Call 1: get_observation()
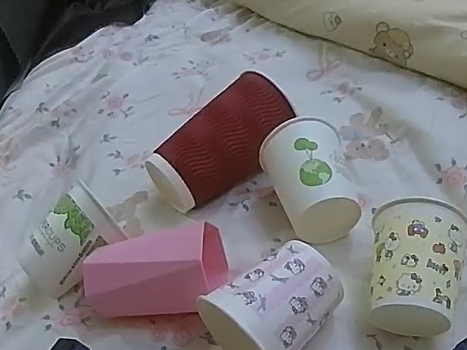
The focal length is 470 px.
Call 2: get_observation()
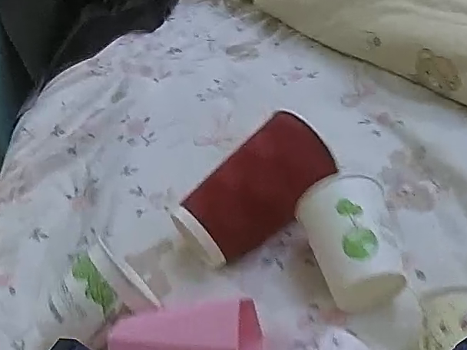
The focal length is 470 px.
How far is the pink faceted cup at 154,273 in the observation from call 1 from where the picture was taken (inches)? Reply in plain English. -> The camera is 12.2 inches from the pink faceted cup at 154,273 in the observation from call 1.
